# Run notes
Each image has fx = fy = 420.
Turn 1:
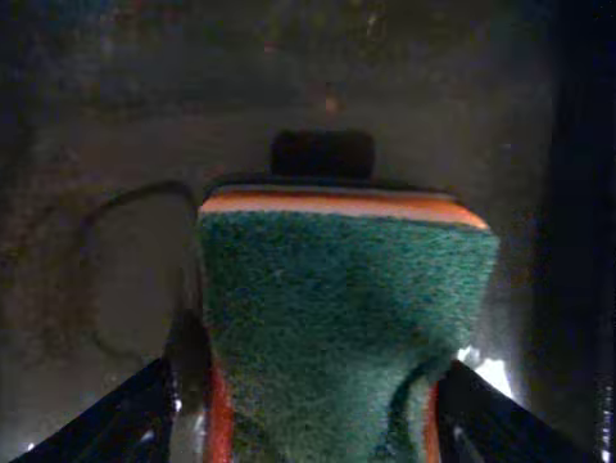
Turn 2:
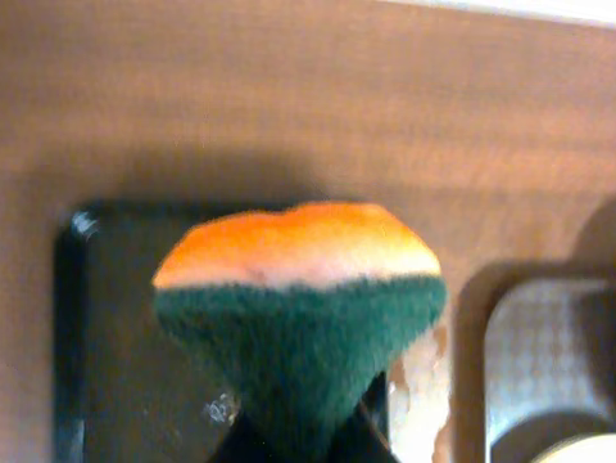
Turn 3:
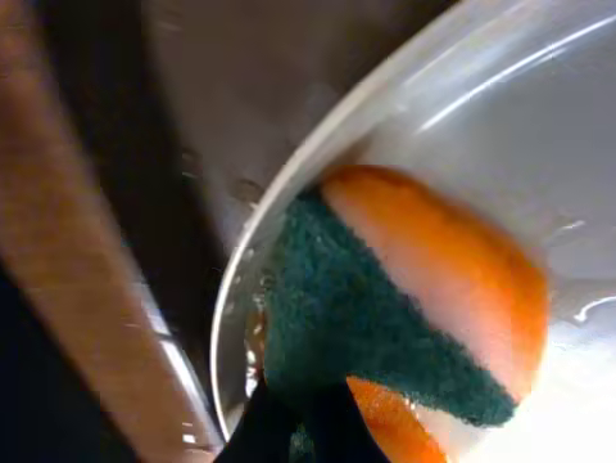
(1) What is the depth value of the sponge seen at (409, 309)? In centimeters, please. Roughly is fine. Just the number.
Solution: 8
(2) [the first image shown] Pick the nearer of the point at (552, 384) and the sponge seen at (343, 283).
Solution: sponge seen at (343, 283)
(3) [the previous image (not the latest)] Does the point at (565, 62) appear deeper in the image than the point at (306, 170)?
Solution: yep
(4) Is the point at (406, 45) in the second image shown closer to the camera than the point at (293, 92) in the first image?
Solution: nope
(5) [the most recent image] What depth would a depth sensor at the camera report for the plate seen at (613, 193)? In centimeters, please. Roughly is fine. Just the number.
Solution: 7
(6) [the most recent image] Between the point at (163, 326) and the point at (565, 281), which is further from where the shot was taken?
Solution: point at (163, 326)
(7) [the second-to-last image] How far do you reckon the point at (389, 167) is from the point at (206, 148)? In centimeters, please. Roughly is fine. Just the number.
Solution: 13
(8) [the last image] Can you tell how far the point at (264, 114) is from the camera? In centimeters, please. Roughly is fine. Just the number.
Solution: 8
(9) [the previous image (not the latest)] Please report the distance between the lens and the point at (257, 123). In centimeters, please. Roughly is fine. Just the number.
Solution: 29
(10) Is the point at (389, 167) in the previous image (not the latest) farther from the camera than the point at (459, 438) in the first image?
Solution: yep
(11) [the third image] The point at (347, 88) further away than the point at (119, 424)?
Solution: nope
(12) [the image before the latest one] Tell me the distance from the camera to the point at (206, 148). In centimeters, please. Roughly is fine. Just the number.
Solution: 28
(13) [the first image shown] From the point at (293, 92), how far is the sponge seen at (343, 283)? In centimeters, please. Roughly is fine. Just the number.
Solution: 5
